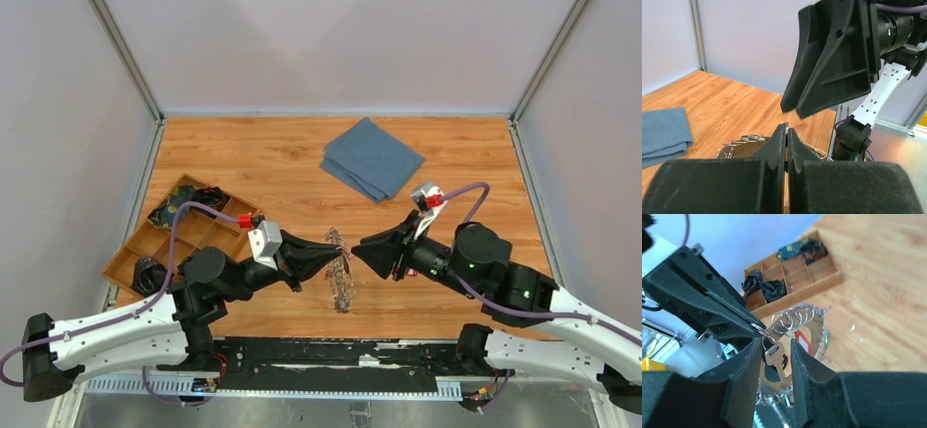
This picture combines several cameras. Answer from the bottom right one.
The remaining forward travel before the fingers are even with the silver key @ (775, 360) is 6 millimetres.
